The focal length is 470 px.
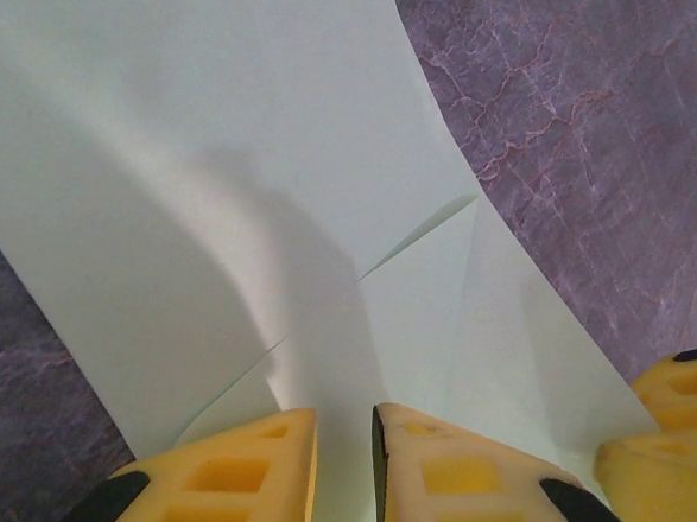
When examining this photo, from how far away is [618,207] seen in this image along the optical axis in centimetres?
16.7

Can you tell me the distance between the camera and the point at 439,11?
12.2 centimetres

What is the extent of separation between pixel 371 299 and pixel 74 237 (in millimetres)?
61

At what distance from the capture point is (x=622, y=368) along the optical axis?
164 millimetres

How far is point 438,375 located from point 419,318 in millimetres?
16

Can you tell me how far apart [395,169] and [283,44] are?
0.038 meters

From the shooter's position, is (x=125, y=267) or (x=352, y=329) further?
(x=352, y=329)

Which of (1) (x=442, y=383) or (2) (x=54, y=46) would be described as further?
(1) (x=442, y=383)

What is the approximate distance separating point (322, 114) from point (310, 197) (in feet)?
0.062

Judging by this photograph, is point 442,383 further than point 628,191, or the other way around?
point 628,191

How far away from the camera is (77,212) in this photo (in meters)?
0.075

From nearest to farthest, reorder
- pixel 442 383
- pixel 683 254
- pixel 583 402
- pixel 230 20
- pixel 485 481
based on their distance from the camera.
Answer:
pixel 485 481, pixel 230 20, pixel 442 383, pixel 583 402, pixel 683 254

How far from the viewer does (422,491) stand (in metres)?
0.062

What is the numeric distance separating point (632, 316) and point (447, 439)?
0.418 feet

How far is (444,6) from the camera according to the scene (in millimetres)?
124

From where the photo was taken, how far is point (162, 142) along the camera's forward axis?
0.272 ft

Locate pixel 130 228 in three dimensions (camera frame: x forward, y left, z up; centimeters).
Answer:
(7.9, 3.8, 0.6)

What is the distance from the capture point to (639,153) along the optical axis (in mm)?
176

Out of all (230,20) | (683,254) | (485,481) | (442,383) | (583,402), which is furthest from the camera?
(683,254)

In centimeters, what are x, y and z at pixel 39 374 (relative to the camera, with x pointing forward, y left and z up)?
(7.1, 4.9, -1.8)

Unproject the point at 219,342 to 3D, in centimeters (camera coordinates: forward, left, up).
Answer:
(8.7, 2.4, -1.5)

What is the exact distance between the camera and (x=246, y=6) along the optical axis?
0.093 m

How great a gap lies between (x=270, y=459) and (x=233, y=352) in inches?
0.94
